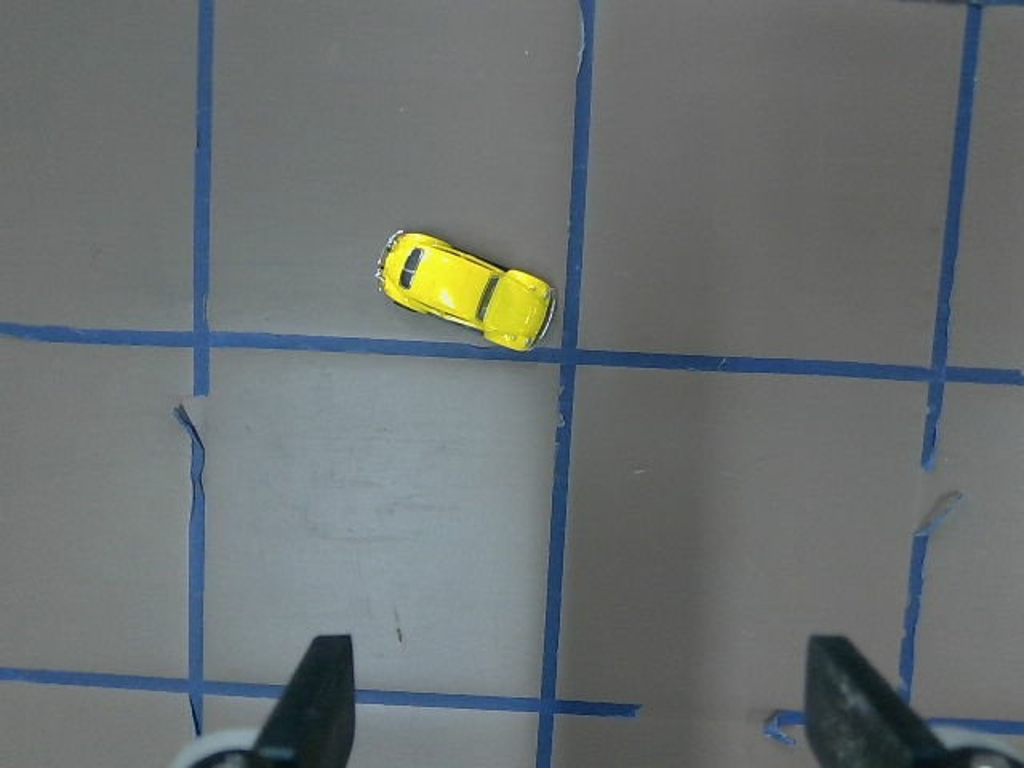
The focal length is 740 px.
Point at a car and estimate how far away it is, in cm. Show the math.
Pixel: (432, 279)
Endpoints: (380, 256), (549, 323)
Size in the image = √((549 - 380)² + (323 - 256)²) = 182 px
True size ≈ 11.6 cm
Distance = focal length × true size / size in the image = 740 × 11.6 / 182 = 47.2 cm
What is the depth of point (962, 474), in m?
0.490
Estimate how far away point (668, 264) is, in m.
0.480
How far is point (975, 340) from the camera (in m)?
0.482
